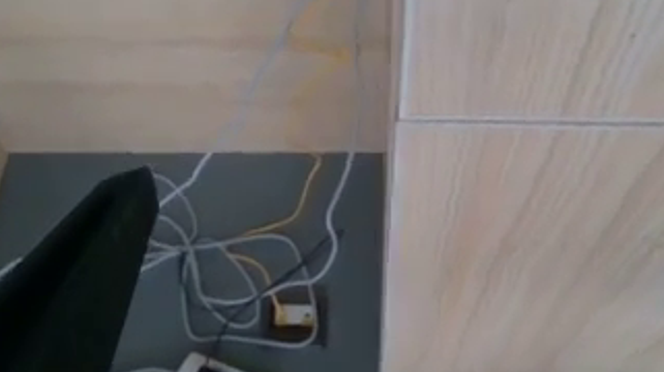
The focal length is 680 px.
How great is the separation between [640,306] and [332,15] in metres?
0.539

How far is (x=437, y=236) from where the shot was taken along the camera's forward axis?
517mm

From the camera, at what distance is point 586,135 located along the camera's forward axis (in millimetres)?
396

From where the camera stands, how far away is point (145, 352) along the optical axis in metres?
1.069

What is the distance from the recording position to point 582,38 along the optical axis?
1.077 ft

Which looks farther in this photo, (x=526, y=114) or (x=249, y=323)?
(x=249, y=323)

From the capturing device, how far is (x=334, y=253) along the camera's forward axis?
1.131 meters

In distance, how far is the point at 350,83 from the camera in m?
1.046

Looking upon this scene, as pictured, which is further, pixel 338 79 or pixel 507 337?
pixel 338 79

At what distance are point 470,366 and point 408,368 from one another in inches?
2.96

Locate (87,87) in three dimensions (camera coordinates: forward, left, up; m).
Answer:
(1.095, 0.376, 0.151)

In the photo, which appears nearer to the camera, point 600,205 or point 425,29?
point 425,29

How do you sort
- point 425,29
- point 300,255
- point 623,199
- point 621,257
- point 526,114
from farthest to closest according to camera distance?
point 300,255
point 621,257
point 623,199
point 526,114
point 425,29

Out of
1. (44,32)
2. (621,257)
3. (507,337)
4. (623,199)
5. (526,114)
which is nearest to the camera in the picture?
(526,114)

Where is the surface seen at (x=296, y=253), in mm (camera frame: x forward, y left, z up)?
(1124, 57, -110)

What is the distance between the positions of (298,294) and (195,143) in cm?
32.5

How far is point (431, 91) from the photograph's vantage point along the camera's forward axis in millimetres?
368

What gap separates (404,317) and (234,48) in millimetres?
501

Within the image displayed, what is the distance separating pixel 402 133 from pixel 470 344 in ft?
1.352

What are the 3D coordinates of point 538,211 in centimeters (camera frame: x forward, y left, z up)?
(47.7, -14.5, -1.8)

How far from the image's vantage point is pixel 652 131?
0.391m

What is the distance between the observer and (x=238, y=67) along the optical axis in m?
1.029

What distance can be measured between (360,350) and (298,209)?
0.256m
